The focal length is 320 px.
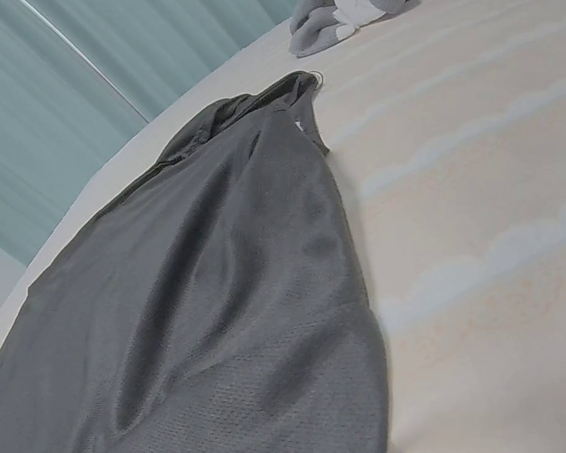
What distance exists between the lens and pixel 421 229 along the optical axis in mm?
127

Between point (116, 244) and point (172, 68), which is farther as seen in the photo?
point (172, 68)

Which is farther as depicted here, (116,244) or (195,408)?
(116,244)

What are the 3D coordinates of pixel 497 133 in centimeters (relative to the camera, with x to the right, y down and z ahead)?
(9.9, -4.7, 14.3)

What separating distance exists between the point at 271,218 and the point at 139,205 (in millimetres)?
280

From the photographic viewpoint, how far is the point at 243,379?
0.349 feet

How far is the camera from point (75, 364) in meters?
0.195

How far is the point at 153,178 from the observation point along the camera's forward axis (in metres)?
0.410

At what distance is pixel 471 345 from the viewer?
0.276 feet

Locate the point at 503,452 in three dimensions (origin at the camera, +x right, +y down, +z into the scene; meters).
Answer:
(0.057, 0.050, 0.060)

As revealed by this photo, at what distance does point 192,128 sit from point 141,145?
58.8 cm

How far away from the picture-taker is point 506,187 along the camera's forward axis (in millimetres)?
118

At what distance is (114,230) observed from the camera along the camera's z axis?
0.377 m

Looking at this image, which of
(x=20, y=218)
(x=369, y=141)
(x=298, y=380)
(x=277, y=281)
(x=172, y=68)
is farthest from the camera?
(x=20, y=218)

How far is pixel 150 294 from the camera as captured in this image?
184mm

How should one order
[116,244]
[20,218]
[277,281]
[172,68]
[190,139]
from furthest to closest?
[20,218]
[172,68]
[190,139]
[116,244]
[277,281]

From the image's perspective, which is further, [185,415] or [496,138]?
[496,138]

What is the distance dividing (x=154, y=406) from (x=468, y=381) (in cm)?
12.2

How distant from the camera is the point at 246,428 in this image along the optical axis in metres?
0.092

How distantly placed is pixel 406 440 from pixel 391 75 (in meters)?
0.257

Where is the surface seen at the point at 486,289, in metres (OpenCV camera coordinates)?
(0.064, 0.016, 0.094)

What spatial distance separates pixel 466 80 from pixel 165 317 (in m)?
0.229

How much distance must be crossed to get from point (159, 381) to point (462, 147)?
178 mm
